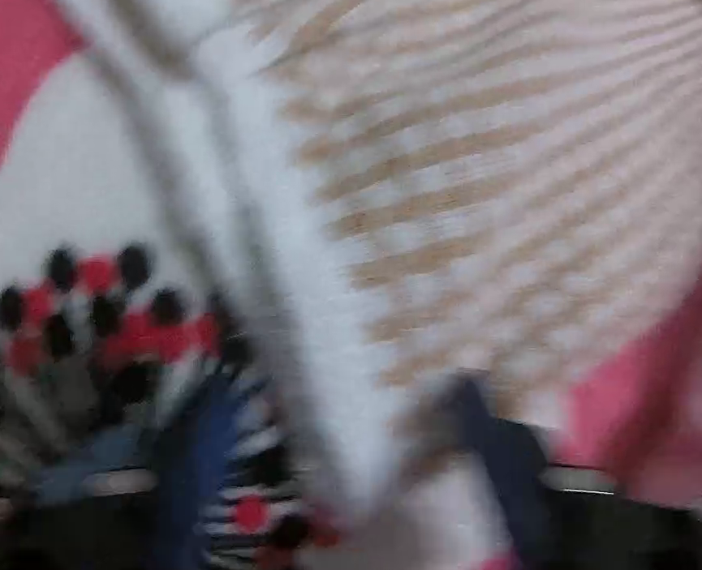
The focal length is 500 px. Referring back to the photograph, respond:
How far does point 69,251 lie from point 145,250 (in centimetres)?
2.6

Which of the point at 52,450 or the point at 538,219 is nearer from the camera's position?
the point at 52,450

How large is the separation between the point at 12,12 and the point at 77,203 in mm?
92

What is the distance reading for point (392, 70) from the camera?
0.523 feet

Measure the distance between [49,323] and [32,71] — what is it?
91 mm

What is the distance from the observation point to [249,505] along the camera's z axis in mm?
144

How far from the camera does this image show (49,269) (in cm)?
13.3

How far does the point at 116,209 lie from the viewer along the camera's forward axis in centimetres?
13.9

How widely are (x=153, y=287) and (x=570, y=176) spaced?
15.3 centimetres

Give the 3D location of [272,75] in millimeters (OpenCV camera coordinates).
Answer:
(-25, -67, 147)

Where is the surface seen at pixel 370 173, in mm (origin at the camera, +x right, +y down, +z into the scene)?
(6, -35, 153)

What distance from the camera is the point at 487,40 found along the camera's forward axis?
17.2 cm

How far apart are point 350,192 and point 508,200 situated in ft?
0.183

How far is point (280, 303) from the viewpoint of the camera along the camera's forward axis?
0.458 feet

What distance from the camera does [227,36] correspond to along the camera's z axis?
0.469 feet

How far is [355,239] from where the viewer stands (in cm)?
14.8

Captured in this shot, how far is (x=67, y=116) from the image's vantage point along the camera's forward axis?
138mm

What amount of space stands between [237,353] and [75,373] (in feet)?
0.167

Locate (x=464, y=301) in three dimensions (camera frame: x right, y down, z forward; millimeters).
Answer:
(36, 5, 154)
